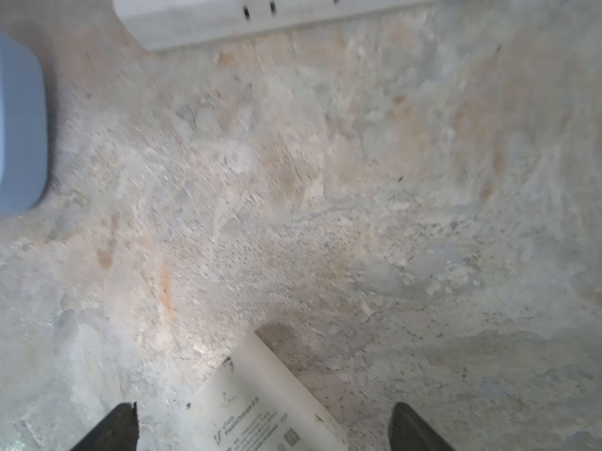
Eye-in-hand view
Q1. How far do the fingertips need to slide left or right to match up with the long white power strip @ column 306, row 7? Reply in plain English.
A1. The off-center distance of the long white power strip @ column 306, row 7 from the gripper centerline is 22 mm to the right.

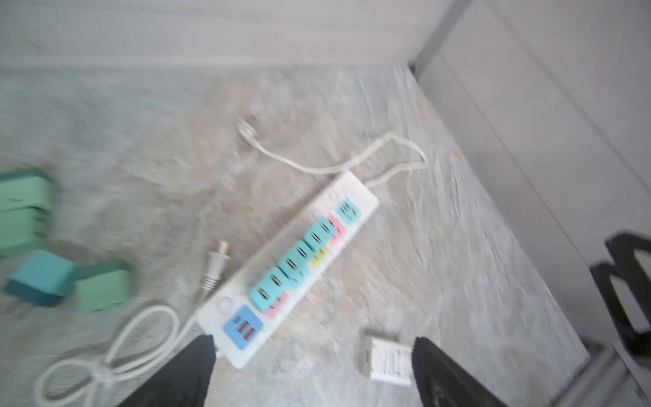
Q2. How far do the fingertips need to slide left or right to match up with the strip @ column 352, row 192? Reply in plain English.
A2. The off-center distance of the strip @ column 352, row 192 from the gripper centerline is 58 mm to the right.

